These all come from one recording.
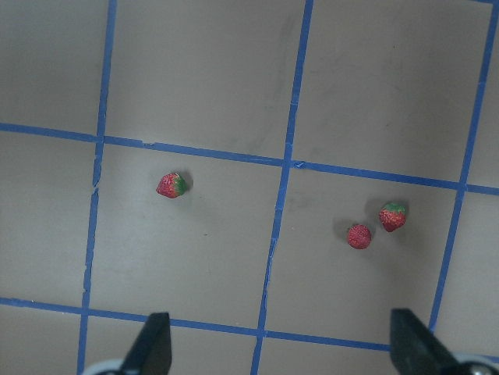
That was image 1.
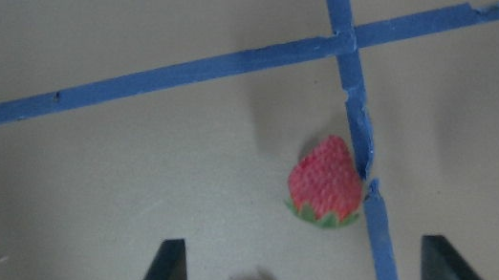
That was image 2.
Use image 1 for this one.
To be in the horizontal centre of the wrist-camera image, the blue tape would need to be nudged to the right.
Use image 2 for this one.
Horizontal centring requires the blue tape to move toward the left.
